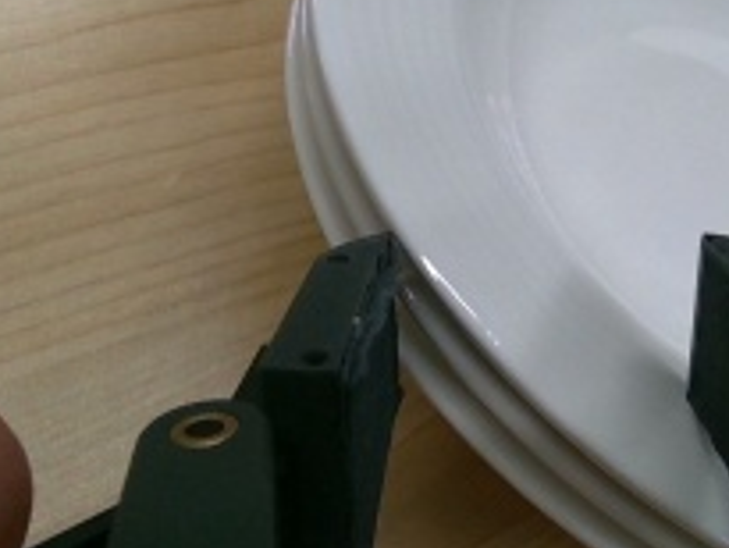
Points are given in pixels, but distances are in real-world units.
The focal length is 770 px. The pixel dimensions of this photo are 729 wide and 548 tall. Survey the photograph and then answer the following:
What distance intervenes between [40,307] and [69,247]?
0.013m

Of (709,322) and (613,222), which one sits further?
(613,222)

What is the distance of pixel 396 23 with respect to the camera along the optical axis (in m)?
0.125

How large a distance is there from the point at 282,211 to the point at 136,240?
29 mm

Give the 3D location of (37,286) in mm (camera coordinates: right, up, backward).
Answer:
(-57, -2, -146)

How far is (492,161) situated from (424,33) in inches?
1.11

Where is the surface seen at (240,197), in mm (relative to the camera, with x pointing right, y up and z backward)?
(-25, 16, -166)

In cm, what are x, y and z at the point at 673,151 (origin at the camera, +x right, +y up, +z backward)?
(7.5, 3.0, -17.8)

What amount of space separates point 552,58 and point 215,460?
5.57 inches

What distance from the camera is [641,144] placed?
0.176 metres

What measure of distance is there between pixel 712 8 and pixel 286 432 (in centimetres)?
18.5

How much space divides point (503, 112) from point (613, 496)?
0.089 metres

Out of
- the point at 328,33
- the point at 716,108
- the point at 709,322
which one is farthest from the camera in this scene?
the point at 716,108

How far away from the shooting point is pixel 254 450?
6.7cm

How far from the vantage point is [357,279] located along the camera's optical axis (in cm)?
8.6

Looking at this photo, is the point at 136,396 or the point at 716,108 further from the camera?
the point at 716,108

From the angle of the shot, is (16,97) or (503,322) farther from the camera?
(16,97)

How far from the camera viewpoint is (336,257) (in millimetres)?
92

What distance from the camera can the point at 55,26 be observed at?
0.179 m

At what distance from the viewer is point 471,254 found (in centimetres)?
9.8

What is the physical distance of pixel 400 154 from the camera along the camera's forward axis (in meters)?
0.104

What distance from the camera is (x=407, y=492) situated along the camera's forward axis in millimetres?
140

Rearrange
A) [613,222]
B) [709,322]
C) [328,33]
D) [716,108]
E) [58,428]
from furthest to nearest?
[716,108] → [613,222] → [58,428] → [328,33] → [709,322]
